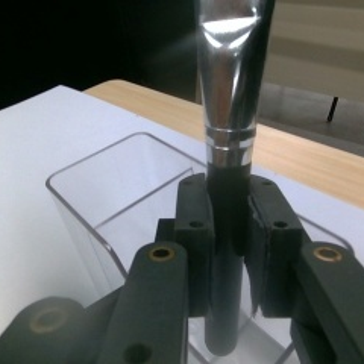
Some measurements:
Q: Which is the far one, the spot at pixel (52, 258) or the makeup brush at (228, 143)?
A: spot at pixel (52, 258)
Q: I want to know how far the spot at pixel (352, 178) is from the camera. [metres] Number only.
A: 0.320
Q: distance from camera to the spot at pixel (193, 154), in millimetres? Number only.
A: 340
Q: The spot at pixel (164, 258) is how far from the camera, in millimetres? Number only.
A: 66
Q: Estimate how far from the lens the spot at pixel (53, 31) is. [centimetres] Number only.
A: 80.8
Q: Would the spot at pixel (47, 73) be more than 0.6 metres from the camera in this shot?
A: Yep
